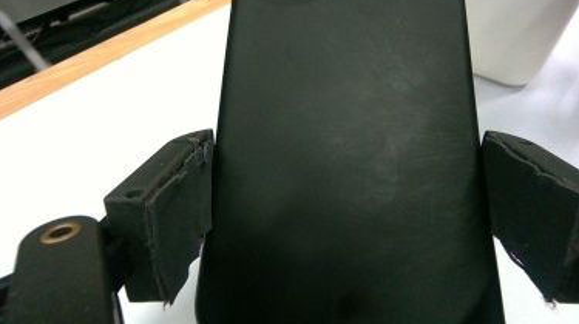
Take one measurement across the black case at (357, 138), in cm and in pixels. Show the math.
Physical size ~ 6.6 cm
Opposite edges: (218, 138), (477, 138)
Size in the image = 477 - 218 = 259 px
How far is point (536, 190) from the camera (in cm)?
7.0
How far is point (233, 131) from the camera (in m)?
0.084
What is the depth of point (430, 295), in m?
0.074
